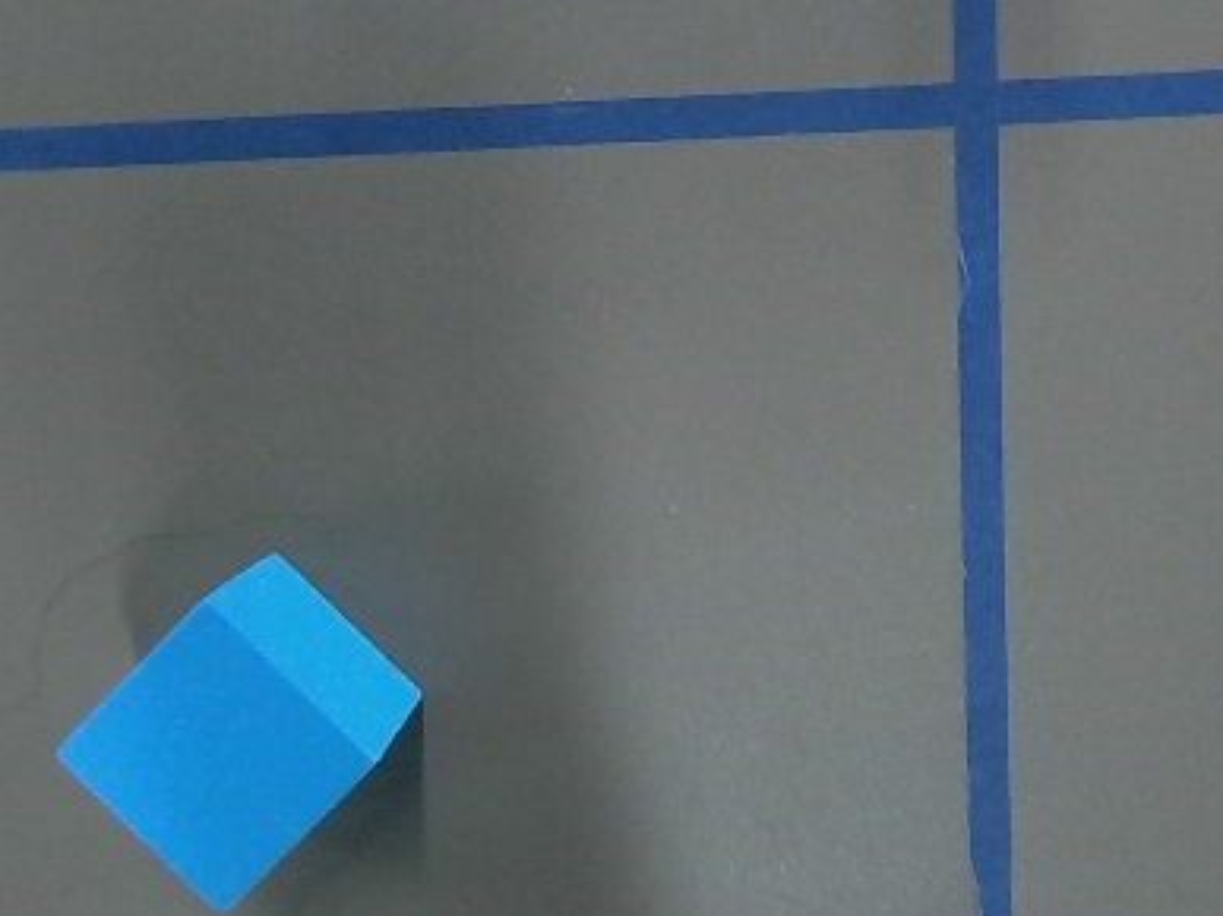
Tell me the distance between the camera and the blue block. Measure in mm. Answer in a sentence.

It's roughly 303mm from the lens.

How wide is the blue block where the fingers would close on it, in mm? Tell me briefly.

Maybe 64mm.

